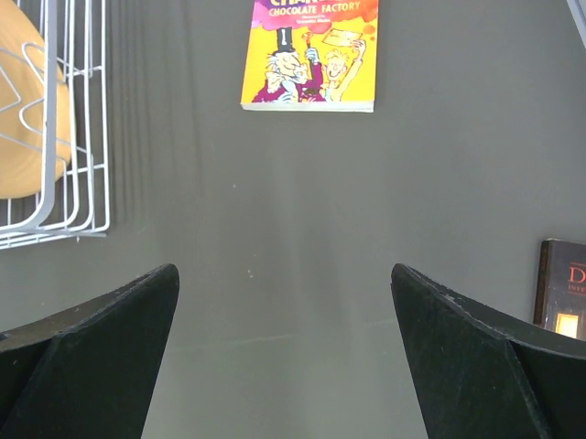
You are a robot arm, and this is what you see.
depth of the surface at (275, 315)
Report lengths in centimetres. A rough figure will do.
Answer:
approx. 31 cm
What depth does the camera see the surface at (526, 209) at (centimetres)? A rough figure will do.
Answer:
approx. 31 cm
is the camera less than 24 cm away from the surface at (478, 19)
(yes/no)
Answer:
no
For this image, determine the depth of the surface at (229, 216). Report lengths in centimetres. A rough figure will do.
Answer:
approx. 34 cm
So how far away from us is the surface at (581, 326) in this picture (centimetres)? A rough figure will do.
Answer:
approx. 27 cm
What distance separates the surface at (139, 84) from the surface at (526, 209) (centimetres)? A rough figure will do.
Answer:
approx. 40 cm
